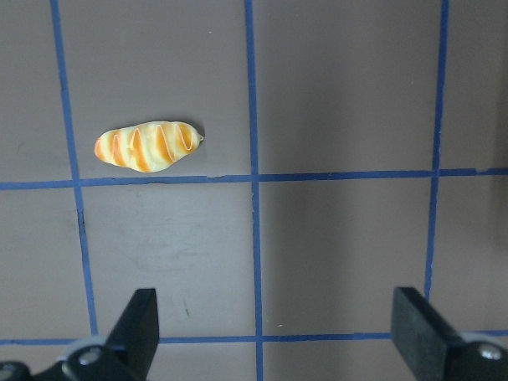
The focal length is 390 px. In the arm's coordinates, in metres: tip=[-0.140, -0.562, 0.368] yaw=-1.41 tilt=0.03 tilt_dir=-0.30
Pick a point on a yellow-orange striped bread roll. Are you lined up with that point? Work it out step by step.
Yellow-orange striped bread roll: pixel (146, 148)
Where the gripper would land: (258, 179)
Offset right in the picture ≈ -0.137 m
Offset up in the picture ≈ 0.046 m
Picture right, in the arm's axes = (cos(yaw), sin(yaw)) = (cos(-1.41), sin(-1.41)) = (0.160, -0.987)
Picture up, in the arm's axes = (-sin(yaw), cos(yaw)) = (0.987, 0.160)
Move = offset right × picture right + offset up × picture up = -0.137 × (0.160, -0.987) + 0.046 × (0.987, 0.160) = (0.023, 0.143) m
New position = tip + move = (-0.140, -0.562) + (0.023, 0.143) = (-0.117, -0.419) m
Length of the move = √(0.023² + 0.143²) = 0.145 m
Lined up (within 0.02 m)? 0.145 ≥ 0.02, so no
